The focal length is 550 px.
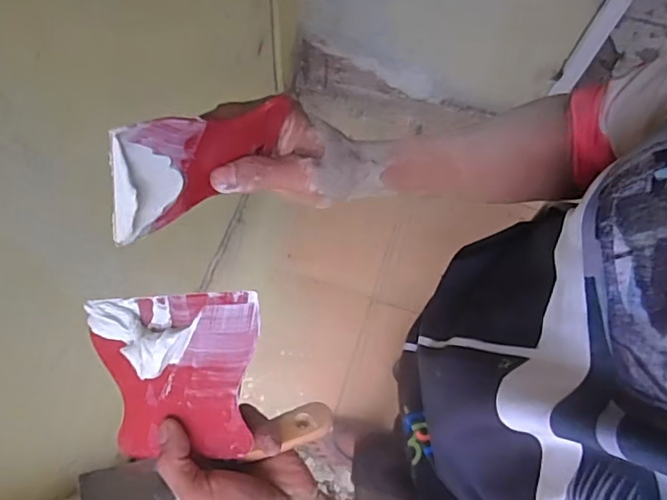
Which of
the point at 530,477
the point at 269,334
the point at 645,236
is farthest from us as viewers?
the point at 269,334

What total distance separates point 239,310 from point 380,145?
0.518 feet

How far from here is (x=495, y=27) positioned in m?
1.362

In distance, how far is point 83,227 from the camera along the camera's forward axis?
739mm

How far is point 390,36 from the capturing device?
1.456m

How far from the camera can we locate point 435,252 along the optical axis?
1587 millimetres

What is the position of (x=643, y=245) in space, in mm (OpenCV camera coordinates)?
(145, -2, 260)

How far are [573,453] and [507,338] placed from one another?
0.342 ft

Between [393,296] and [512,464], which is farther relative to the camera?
[393,296]

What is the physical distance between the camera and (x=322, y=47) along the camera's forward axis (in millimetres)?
1570

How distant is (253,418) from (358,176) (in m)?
0.186

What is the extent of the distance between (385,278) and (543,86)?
0.664 meters

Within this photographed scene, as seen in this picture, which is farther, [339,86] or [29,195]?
[339,86]

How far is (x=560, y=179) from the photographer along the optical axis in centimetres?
48.3

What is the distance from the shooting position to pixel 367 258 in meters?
1.618

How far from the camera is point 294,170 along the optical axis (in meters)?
0.356

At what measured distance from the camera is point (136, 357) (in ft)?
1.180

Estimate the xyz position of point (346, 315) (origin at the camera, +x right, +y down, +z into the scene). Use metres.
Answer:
(0.036, 0.187, 1.561)

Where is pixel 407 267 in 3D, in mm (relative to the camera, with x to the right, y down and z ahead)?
(210, 51, 1577)

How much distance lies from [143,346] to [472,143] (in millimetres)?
284

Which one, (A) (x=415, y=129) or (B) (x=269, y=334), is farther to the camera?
(A) (x=415, y=129)

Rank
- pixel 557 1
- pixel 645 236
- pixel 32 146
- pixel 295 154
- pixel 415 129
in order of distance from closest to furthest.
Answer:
pixel 645 236, pixel 295 154, pixel 32 146, pixel 557 1, pixel 415 129

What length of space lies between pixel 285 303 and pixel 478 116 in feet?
2.606
